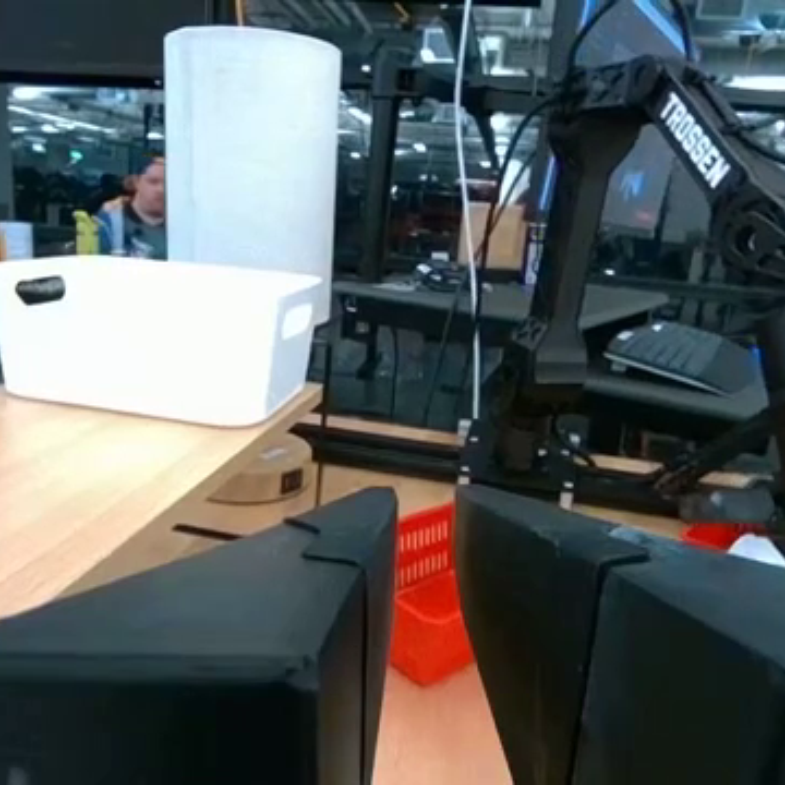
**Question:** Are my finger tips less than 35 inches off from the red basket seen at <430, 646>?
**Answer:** yes

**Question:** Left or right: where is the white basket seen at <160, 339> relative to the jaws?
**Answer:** left

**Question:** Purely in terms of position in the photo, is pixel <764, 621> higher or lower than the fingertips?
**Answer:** lower

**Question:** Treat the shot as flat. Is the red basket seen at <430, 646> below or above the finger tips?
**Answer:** below

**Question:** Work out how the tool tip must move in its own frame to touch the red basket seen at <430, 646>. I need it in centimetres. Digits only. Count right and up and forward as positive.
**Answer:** [3, -24, 27]

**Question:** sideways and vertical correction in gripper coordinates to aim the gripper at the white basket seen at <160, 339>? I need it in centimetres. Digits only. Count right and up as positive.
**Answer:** [-13, -6]

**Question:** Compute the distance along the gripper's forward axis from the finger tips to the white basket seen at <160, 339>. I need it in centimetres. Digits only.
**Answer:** 32

